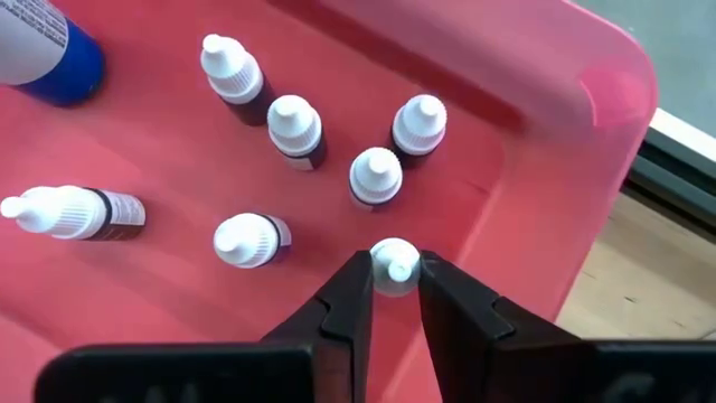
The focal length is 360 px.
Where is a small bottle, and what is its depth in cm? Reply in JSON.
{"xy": [65, 212], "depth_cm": 10.8}
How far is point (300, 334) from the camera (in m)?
0.061
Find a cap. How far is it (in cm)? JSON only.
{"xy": [421, 116], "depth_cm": 10.7}
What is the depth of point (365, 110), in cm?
15.4
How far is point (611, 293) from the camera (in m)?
0.147
